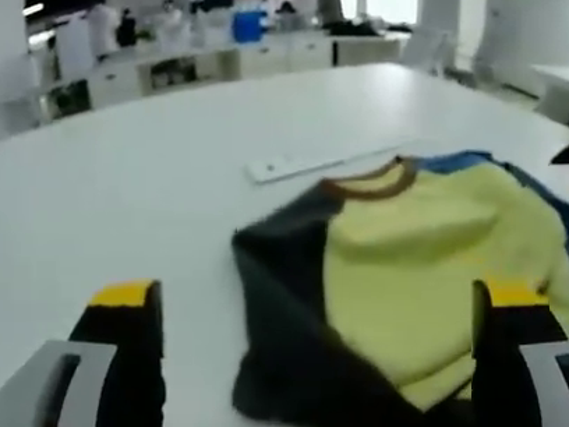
Q: The surface at (105, 91) is less than 3000 millimeters from camera, true? (yes/no)
A: yes
Q: The surface at (120, 211) is less than 200 millimeters from camera, true? (yes/no)
A: no
Q: The surface at (80, 95) is less than 3000 millimeters from camera, true? (yes/no)
A: yes
Q: The surface at (458, 166) is less than 210 millimeters from camera, true? (yes/no)
A: no
Q: The surface at (385, 247) is less than 100 millimeters from camera, true? (yes/no)
A: no
Q: The surface at (552, 210) is less than 80 millimeters from camera, true? (yes/no)
A: no
Q: What is the distance between the camera and the surface at (371, 83)?
A: 761 millimeters
